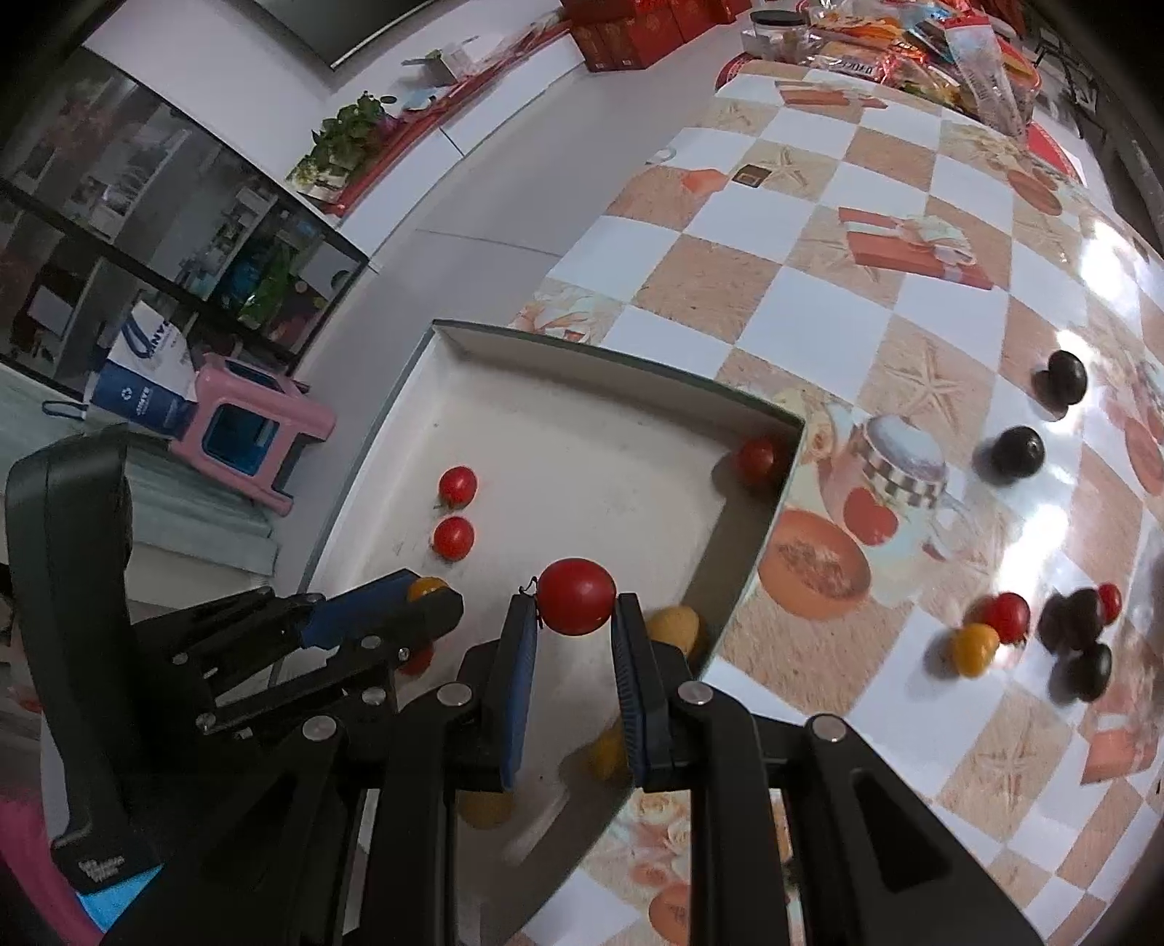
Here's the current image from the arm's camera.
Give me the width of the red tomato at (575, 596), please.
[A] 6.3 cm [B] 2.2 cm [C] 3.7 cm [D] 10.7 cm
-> [B]
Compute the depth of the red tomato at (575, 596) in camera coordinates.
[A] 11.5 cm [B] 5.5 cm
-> [A]
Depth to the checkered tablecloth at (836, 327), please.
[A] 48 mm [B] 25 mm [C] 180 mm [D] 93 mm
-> [C]
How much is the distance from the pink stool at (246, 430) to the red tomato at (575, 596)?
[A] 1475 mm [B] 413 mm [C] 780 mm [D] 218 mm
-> [A]
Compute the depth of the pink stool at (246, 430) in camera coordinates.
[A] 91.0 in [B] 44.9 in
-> [B]
